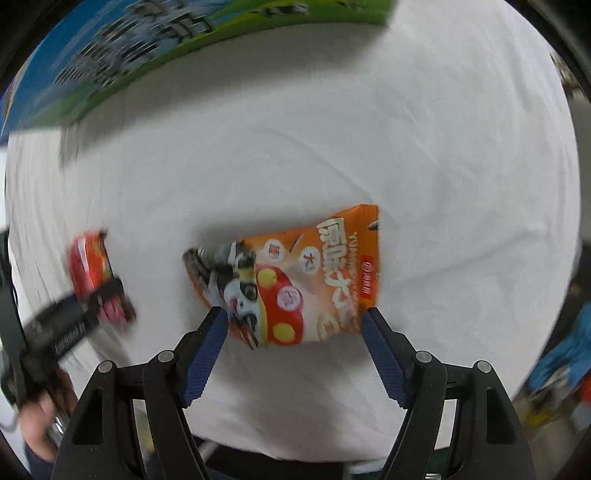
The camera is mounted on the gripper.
Could you estimate how far the point at column 282, row 326 is from the camera? Approximately 102mm
What's the z-distance of the point at column 291, row 91 from the camera? Approximately 83mm
the camera and the point at column 368, row 143 more than 110mm apart? No
Which is nearer to the camera, would you say: the point at column 429, row 233 or the point at column 290, row 406? The point at column 429, row 233
How long would a straight line from the point at column 282, row 326 to the point at column 308, row 312 be? Approximately 14mm
